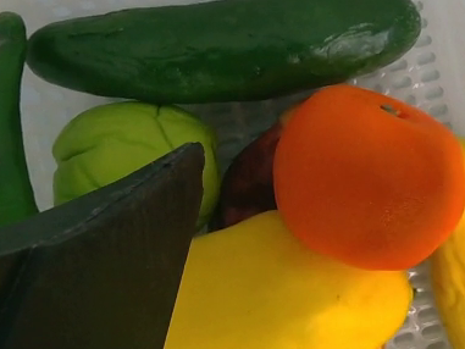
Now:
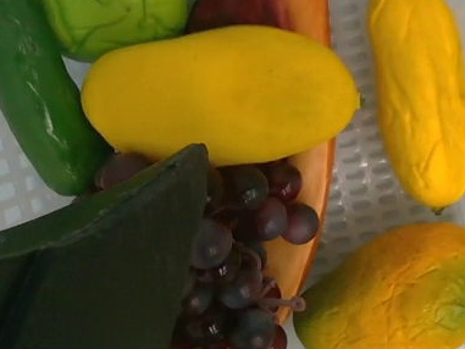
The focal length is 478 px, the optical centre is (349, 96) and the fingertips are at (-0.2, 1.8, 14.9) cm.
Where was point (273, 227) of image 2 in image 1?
out of view
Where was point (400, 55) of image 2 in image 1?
[464, 235]
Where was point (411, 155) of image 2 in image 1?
out of view
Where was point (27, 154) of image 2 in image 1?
out of view
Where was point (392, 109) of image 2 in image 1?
[454, 290]
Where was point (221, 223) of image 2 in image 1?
out of view
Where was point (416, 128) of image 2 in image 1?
out of view
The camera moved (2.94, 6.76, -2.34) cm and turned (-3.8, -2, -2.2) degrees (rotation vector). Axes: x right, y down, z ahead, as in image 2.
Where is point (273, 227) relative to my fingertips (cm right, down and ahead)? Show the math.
Match in image 1: out of view, so can't triangulate
Depth ≈ 21.4 cm
Right of the camera = (x − centre x) × depth ÷ focal length = (273 − 349) × 21.4 ÷ 478 = -3.4 cm
Down from the camera = (y − centre y) × depth ÷ focal length = (227 − 96) × 21.4 ÷ 478 = 5.9 cm
From the fingertips = (right, down, depth) − fingertips = (-3.4, 5.9, 21.4) − (-0.2, 1.8, 14.9) = (-3.2, 4.1, 6.5) cm
Is that point where the fingertips would close? no
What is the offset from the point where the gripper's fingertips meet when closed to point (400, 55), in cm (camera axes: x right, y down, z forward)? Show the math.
Match in image 1: (464, 235)
Lens distortion: small
Without the rotation = (464, 235) rotated by (3.8, 2, 2.2) degrees = (475, 207)
Parallax in y = 207 − 55 = 152 px
Pixels from centre = 207 − 96 = 111 px
Depth = (focal length × move down − pixels from centre × move ahead) ÷ parallax = (478 × 6.76 − 111 × (-2.34)) ÷ 152 = (3231.28 − (-259.74)) ÷ 152 = 3491.02 ÷ 152 = 23.0 cm
Right of the camera = (x − centre x) × depth ÷ focal length = (400 − 349) × 23.0 ÷ 478 = 2.5 cm
Down from the camera = (y − centre y) × depth ÷ focal length = (55 − 96) × 23.0 ÷ 478 = -2.0 cm
From the fingertips = (right, down, depth) − fingertips = (2.5, -2.0, 23.0) − (-0.2, 1.8, 14.9) = (2.7, -3.8, 8.1) cm
Is that point where the fingertips would close? no
